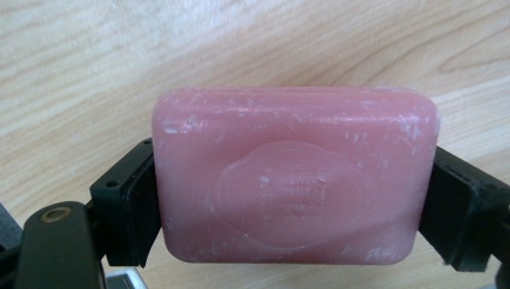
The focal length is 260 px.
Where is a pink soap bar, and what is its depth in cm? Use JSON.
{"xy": [295, 165], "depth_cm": 6.5}
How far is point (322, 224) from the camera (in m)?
0.071
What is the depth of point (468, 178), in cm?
6.4
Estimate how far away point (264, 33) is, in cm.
10.3
